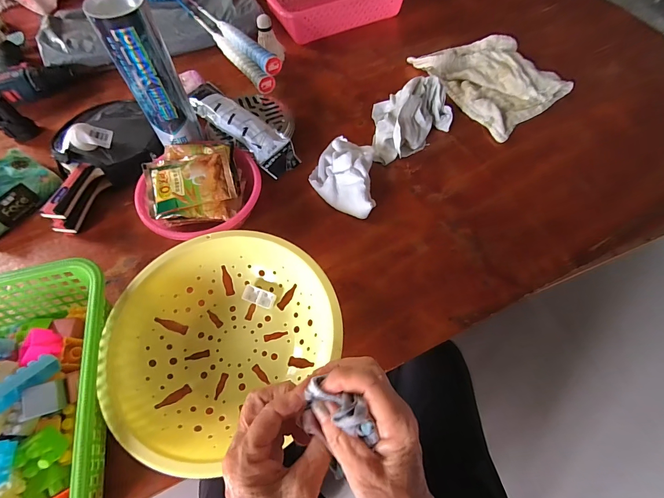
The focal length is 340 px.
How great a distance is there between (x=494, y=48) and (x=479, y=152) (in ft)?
0.845

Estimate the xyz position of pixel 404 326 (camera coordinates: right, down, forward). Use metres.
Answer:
(0.093, 0.099, 0.429)

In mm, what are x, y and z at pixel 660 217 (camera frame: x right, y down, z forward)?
(472, -45, 484)

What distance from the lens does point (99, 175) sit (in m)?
0.508

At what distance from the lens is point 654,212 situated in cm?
48.1

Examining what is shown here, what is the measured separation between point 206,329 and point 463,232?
1.232 feet

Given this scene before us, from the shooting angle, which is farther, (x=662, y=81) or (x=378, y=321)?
(x=662, y=81)

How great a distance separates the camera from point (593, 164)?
52.7 cm

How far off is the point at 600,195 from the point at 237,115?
56.1cm

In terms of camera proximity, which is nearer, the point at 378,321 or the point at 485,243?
the point at 378,321

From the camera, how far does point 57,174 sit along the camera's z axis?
540 millimetres

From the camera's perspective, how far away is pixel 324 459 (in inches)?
9.59

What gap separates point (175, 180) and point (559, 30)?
0.852 metres

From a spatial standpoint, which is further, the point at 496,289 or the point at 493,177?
the point at 493,177

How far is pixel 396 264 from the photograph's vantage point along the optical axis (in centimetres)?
46.7

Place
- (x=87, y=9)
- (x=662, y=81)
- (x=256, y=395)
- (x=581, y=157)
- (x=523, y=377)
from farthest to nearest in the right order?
(x=523, y=377) > (x=662, y=81) > (x=581, y=157) > (x=87, y=9) > (x=256, y=395)

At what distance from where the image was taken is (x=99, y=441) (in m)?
0.347

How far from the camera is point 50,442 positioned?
32.1 centimetres

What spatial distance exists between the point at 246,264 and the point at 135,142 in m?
0.281

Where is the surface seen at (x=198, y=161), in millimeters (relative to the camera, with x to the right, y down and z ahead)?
(-187, -123, 472)

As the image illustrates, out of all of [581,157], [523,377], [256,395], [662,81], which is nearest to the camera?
[256,395]

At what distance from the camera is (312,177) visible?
1.748 ft

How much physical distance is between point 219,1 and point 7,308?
0.711 m
